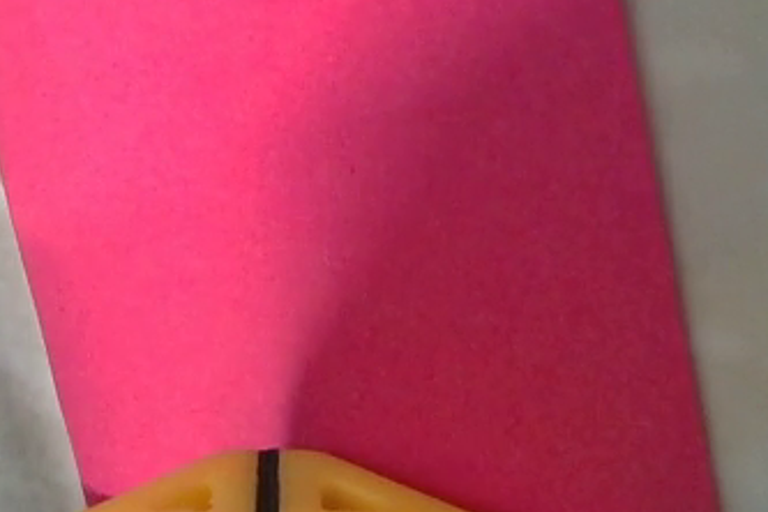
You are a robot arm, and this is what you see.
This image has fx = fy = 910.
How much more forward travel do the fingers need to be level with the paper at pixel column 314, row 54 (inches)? 0.4 in
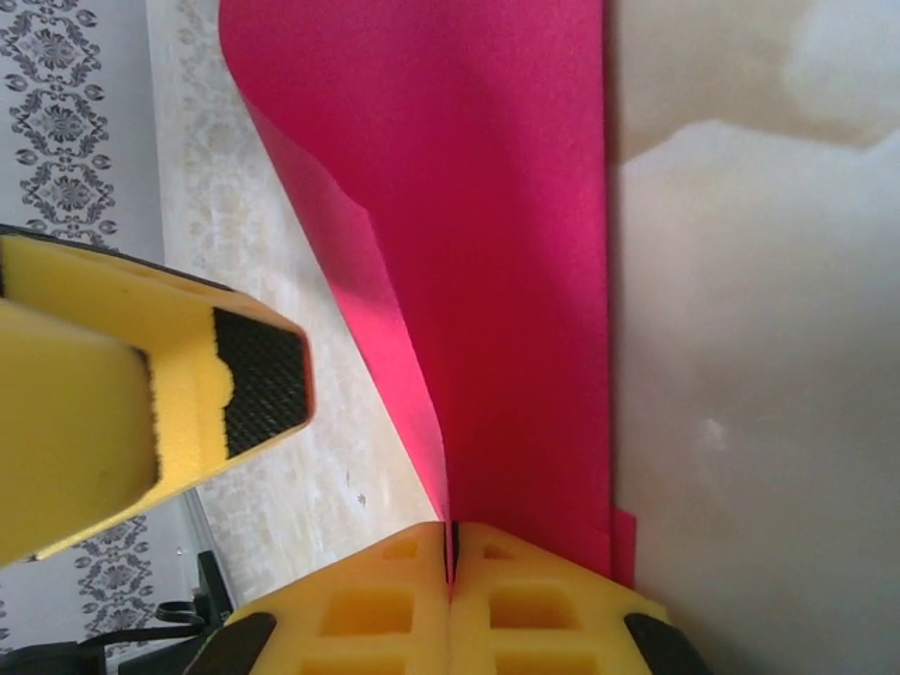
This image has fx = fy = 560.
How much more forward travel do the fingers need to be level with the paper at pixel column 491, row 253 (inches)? 0.4 in
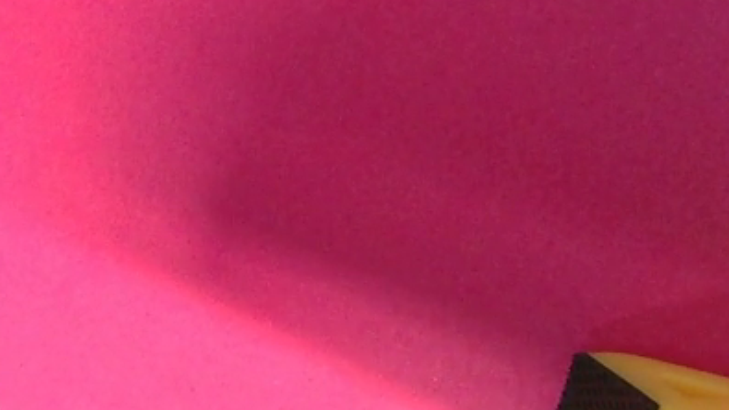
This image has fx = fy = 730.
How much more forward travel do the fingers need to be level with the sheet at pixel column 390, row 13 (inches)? 0.9 in
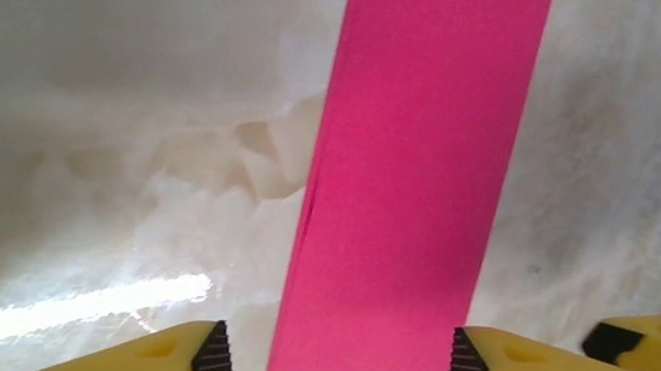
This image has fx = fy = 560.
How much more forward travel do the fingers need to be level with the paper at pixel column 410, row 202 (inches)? 3.3 in
